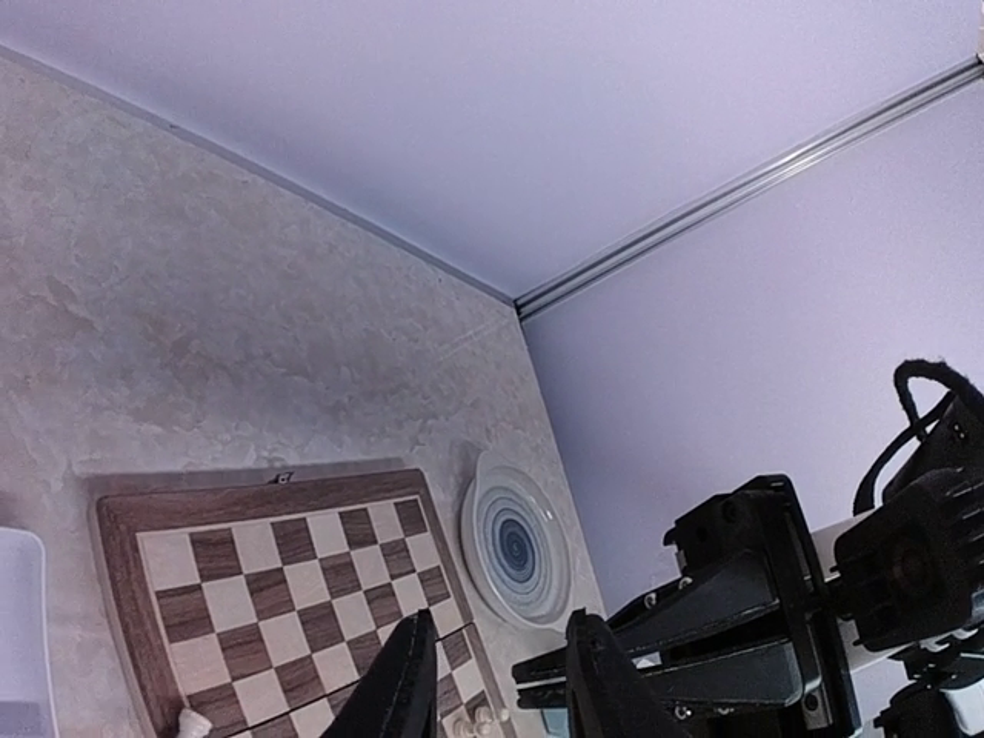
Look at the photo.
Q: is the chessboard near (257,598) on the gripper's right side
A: Nope.
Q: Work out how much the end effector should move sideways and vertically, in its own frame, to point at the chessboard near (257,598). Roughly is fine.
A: 6 in to the left; 6 in down.
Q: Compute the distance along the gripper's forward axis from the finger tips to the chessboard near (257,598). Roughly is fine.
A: 5 in.
